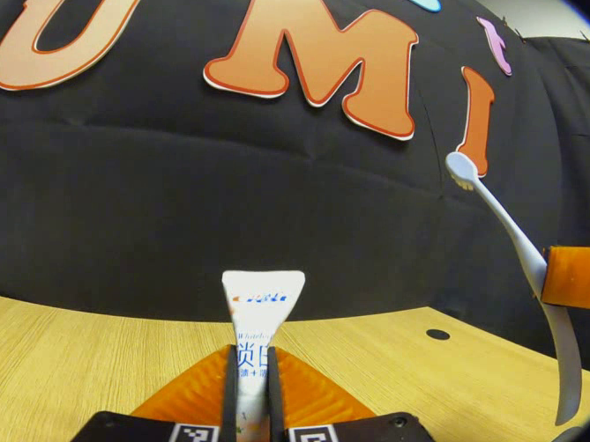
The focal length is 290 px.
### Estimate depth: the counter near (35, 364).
Roughly 18.3 cm from the viewpoint.

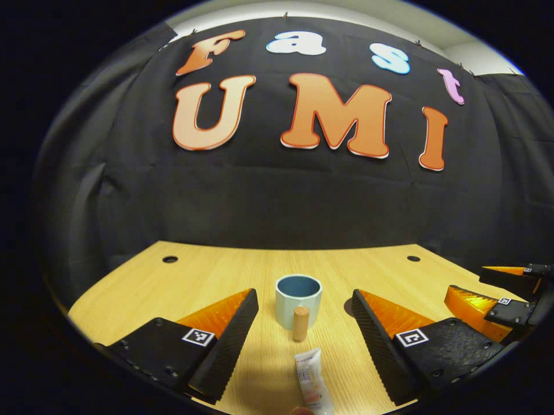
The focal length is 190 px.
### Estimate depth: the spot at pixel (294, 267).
Roughly 53.7 cm from the viewpoint.

